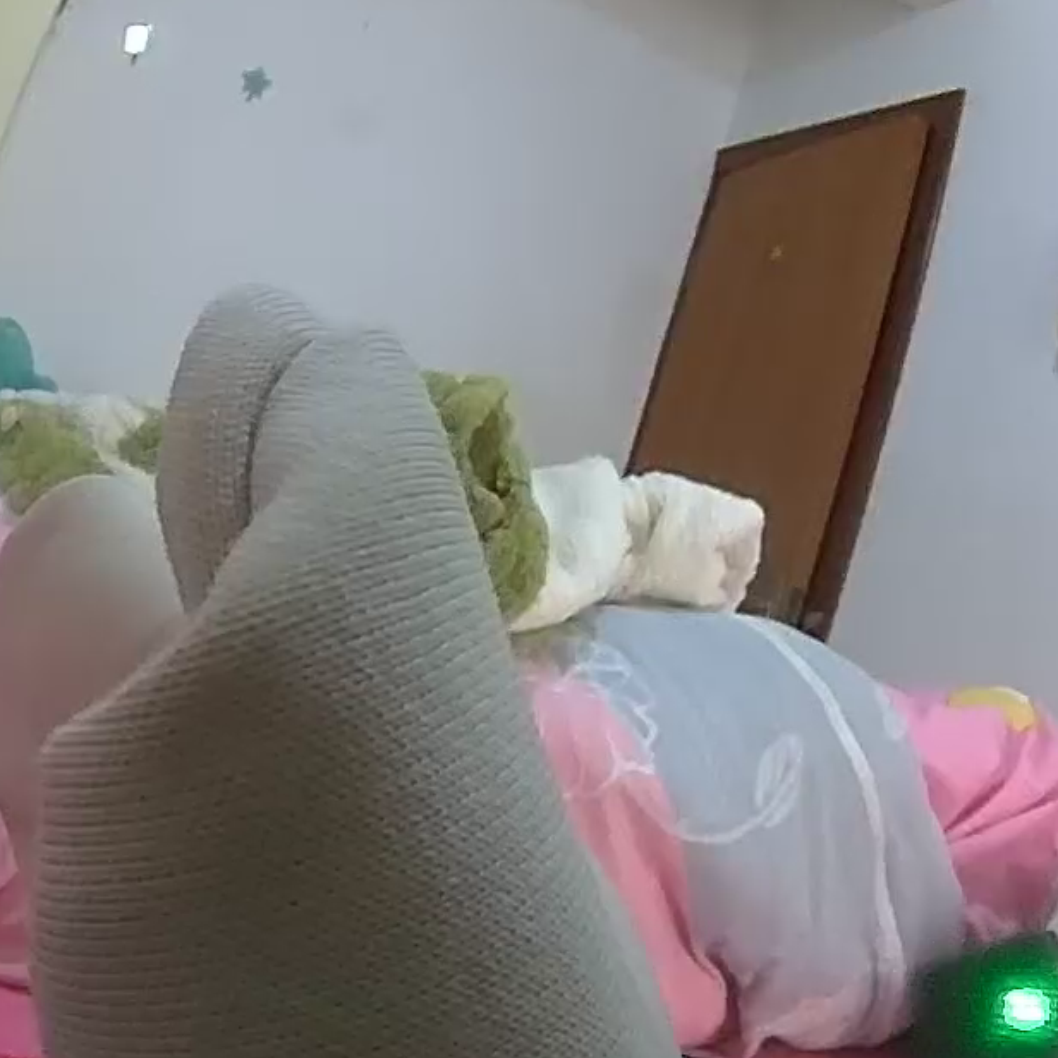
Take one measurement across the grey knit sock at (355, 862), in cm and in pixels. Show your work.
Physical size ~ 2.9 cm
Edge pixels: (37, 983), (555, 786)
Size in the image = sqrt((555 - 37)**2 + (983 - 786)**2) = 554 px
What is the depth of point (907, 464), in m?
2.222
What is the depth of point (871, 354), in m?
2.326
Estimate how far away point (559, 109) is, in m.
2.788
